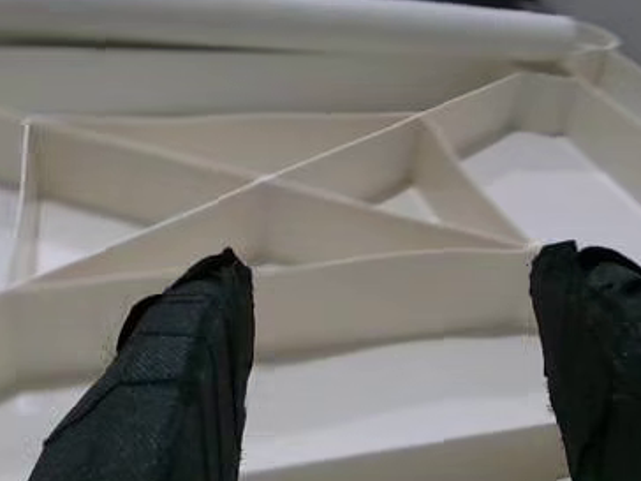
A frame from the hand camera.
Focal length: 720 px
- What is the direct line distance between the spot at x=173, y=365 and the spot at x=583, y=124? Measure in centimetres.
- I get 35 cm.
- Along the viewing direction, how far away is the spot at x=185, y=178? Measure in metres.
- 0.26 m from the camera.
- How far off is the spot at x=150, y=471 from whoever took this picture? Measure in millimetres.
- 62 mm from the camera.
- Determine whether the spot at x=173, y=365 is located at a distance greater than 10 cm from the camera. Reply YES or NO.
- NO.
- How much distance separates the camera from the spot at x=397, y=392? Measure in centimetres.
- Approximately 22 cm.
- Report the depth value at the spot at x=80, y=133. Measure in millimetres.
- Somewhere near 271 mm.
